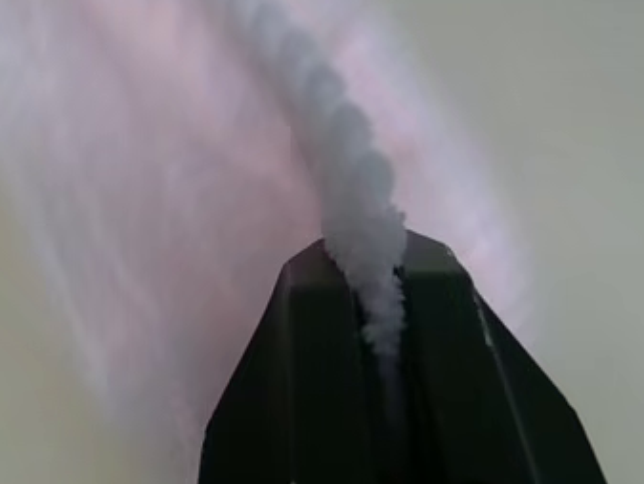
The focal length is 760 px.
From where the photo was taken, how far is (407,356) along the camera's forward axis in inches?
2.73

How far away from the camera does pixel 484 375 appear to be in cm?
6.5

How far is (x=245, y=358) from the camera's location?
69 millimetres

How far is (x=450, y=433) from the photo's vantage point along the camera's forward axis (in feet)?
0.201

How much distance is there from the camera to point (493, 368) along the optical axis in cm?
6.6

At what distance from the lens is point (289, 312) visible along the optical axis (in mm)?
70

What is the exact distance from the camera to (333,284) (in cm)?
7.3

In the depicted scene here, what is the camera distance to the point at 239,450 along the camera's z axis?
6.3 centimetres

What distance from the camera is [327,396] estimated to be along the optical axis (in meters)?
0.063
